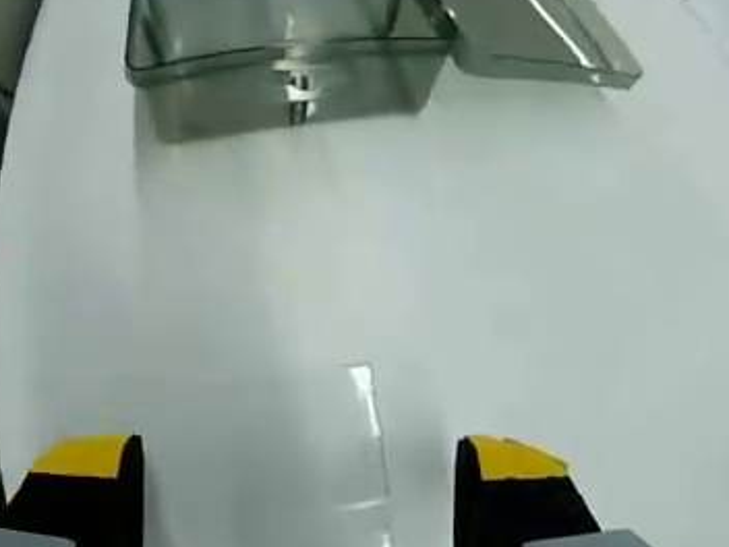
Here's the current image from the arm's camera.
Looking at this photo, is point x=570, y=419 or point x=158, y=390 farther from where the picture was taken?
Point x=570, y=419
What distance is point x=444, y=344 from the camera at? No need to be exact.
15 centimeters
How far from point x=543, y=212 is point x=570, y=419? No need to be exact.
8 centimeters
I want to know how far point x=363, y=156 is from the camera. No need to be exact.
17 centimeters
